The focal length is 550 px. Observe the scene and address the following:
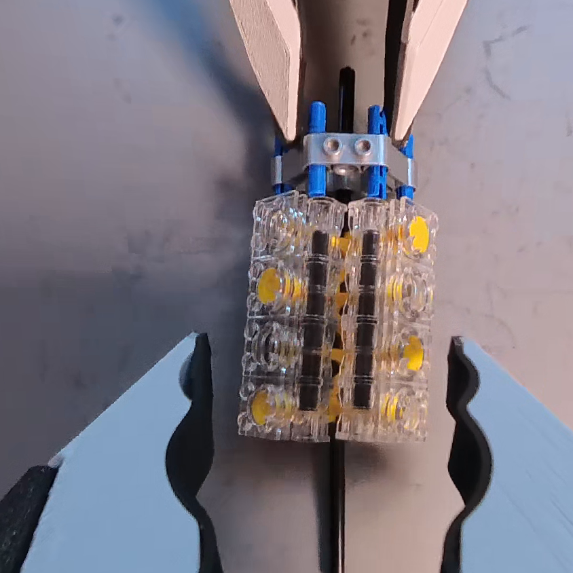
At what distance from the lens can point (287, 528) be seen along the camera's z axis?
0.506 ft

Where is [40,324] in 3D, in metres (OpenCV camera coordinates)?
(-0.073, 0.014, 0.172)

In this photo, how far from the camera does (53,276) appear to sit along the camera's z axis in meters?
0.175

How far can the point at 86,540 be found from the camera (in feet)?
0.246

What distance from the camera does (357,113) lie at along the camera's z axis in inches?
7.19

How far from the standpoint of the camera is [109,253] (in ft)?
0.578

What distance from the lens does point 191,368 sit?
0.120 metres

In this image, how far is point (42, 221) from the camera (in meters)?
0.179

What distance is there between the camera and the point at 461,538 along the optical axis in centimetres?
7.1

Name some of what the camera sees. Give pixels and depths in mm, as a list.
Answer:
- thin black axle (336,509): 150 mm
- small toy-brick assembly (338,326): 147 mm
